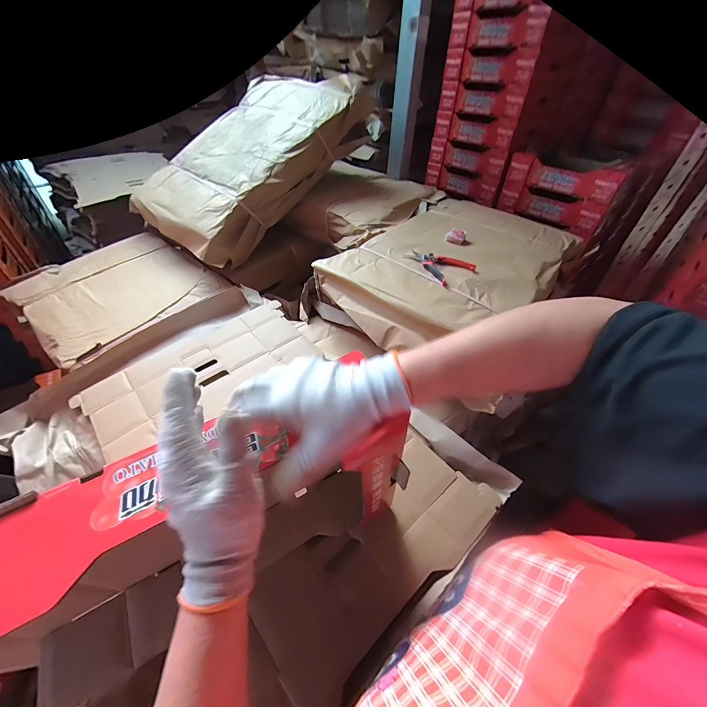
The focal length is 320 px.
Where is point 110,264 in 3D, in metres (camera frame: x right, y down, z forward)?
(-0.831, -0.305, 1.078)

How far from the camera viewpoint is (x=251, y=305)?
0.915 metres

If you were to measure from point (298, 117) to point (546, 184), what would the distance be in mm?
906

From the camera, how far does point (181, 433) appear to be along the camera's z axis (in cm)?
22.0

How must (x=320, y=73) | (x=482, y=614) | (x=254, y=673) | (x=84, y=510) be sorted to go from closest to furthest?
(x=482, y=614), (x=84, y=510), (x=254, y=673), (x=320, y=73)

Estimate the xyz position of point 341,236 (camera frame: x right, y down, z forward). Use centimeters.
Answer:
(-3.9, -39.5, 106.8)

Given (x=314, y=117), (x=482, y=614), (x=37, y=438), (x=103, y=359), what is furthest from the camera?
(x=314, y=117)

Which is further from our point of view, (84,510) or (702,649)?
(84,510)

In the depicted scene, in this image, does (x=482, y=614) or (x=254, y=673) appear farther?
(x=254, y=673)

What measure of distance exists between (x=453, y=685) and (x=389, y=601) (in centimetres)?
33.2

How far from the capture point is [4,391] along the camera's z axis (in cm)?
122.1

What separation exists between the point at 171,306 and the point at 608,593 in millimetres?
1025

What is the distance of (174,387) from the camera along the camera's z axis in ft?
0.767

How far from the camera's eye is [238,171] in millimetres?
1030

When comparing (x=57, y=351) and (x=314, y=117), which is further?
(x=314, y=117)

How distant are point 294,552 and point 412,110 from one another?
138.5 cm

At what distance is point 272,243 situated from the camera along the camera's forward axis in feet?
3.704

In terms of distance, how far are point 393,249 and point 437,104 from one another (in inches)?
35.06

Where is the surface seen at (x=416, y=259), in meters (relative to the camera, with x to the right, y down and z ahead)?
(0.167, -0.252, 0.840)

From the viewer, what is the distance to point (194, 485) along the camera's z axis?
210 mm

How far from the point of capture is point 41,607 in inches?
8.61

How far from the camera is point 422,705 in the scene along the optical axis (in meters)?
0.166

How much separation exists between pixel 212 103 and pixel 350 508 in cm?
253.6
